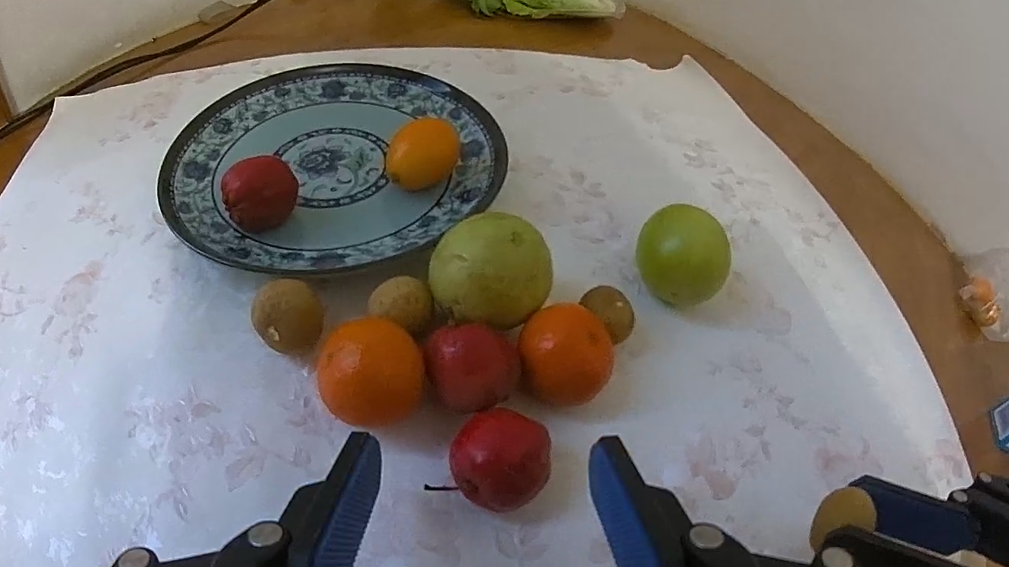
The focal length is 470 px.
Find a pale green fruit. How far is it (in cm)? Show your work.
Pixel: (490, 269)
Opposite edges: (430, 258), (553, 280)
Apparent size = √((553 − 430)² + (280 − 258)²) = 125 px
Actual size ≈ 4.3 cm
Depth = focal length × actual size / apparent size = 470 × 4.3 / 125 = 16.2 cm
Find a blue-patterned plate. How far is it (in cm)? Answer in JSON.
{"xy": [349, 235], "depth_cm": 19.3}
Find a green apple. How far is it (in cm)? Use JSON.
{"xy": [682, 255], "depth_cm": 18.2}
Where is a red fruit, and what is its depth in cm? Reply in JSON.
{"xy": [259, 190], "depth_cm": 16.8}
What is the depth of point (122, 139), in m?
0.221
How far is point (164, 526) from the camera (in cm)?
12.0
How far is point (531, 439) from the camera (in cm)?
13.4
